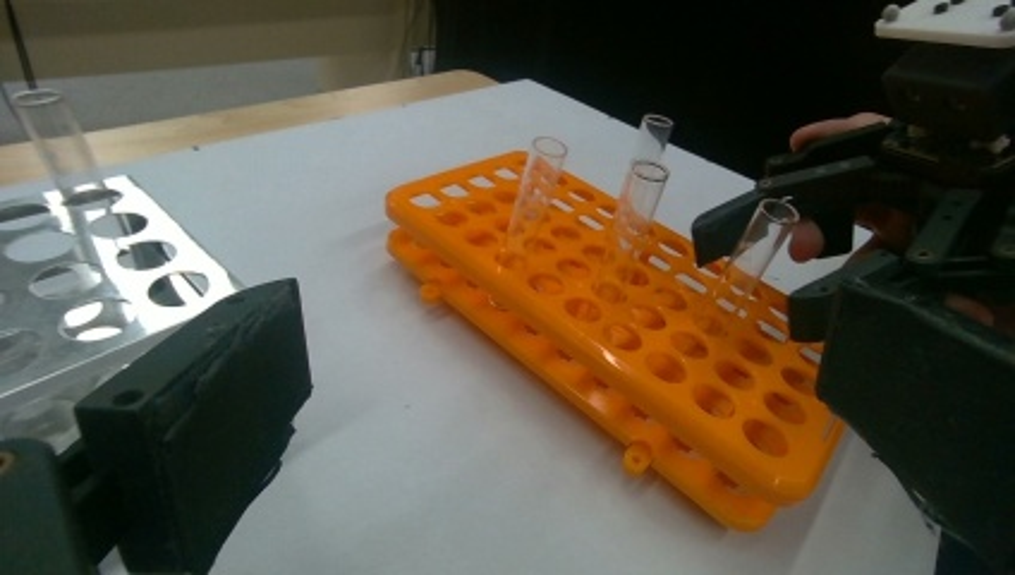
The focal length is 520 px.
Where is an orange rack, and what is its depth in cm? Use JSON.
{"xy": [688, 379], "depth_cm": 21.5}
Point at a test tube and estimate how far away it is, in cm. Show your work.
Location: (39, 104)
Endpoints: (36, 151), (79, 129)
Apparent size = √((79 − 36)² + (151 − 129)²) = 48 px
Physical size ≈ 1.6 cm
Distance from the camera = focal length × physical size ÷ apparent size = 520 × 1.6 ÷ 48 = 17.3 cm
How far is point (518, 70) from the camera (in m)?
1.453
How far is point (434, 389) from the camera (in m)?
0.252
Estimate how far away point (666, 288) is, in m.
0.266
